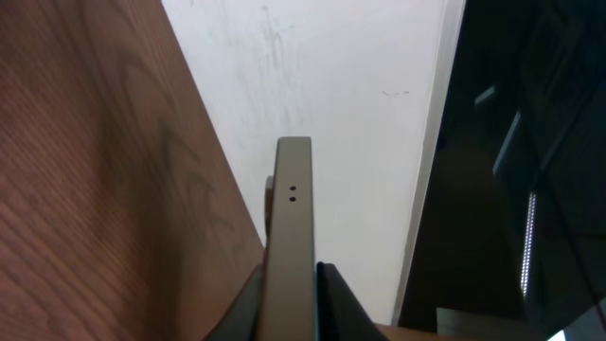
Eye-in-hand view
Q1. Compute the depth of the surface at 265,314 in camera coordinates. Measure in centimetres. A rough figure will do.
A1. 7cm

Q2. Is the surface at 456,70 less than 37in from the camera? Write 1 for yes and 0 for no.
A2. 1

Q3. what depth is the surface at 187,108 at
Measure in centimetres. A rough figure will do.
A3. 47cm

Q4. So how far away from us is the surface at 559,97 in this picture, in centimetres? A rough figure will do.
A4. 45cm

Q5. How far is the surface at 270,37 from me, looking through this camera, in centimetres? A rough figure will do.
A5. 41cm

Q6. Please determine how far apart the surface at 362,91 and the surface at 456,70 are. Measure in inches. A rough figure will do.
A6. 5in

